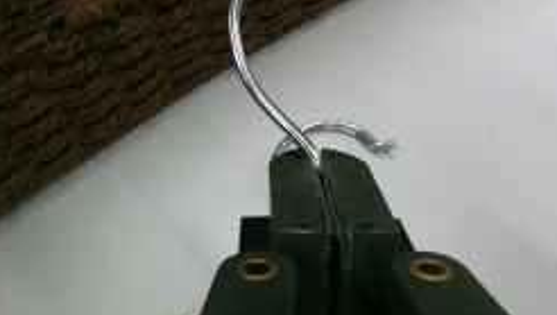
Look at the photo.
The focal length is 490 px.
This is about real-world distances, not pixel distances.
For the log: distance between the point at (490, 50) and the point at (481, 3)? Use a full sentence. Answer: The distance of the point at (490, 50) from the point at (481, 3) is about 3.8 centimetres.
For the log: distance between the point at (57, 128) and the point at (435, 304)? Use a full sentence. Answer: The distance of the point at (57, 128) from the point at (435, 304) is about 18.1 centimetres.
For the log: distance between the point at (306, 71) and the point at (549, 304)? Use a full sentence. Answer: The distance of the point at (306, 71) from the point at (549, 304) is about 14.8 centimetres.
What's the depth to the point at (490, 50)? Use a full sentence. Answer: The scene depth at the point at (490, 50) is 24.4 centimetres.
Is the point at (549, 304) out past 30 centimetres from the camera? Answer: No.
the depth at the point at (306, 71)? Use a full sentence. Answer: Looking through the camera, the point at (306, 71) is about 25.1 centimetres away.
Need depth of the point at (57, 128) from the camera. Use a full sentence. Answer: The distance from the camera to the point at (57, 128) is 20.3 centimetres.
